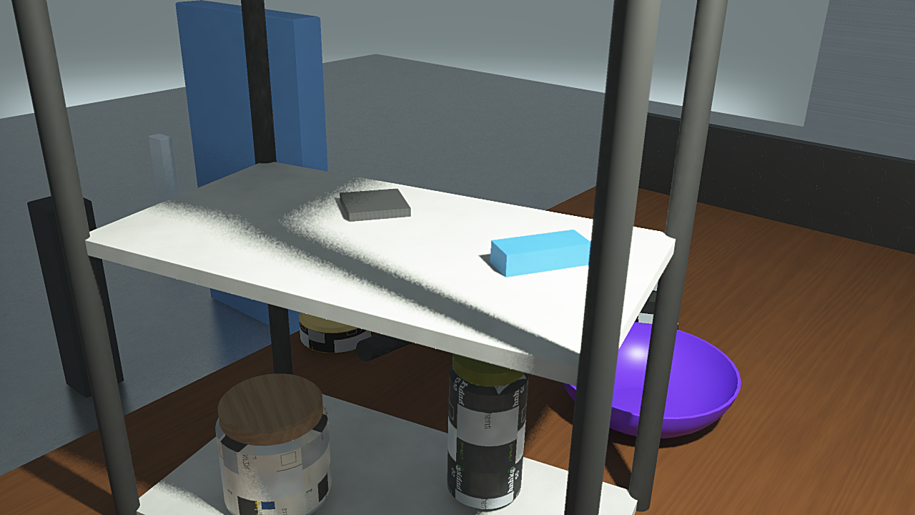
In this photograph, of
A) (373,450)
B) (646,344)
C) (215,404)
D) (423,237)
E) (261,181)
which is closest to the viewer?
(423,237)

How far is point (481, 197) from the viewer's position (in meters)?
3.56

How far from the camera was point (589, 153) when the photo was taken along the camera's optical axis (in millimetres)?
4234

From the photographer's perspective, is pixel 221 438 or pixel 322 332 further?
pixel 322 332

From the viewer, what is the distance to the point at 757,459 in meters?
0.74

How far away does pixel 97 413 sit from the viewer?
0.60 meters

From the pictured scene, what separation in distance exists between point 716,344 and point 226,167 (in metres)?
1.73

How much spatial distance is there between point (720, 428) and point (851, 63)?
335.4 centimetres

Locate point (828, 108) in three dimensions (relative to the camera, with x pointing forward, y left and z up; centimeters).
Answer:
(369.1, -175.5, 70.4)

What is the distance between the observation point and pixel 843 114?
3.66m

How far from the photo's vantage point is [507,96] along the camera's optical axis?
17.930 feet

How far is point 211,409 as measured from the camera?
0.80 metres

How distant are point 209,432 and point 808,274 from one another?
844 mm

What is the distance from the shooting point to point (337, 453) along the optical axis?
2.353 feet

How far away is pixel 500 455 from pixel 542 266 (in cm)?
19.3

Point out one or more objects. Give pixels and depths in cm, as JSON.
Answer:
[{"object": "tile", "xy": [374, 204], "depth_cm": 60.2}]

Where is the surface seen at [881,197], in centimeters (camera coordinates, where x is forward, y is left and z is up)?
(120.3, -65.4, 9.3)
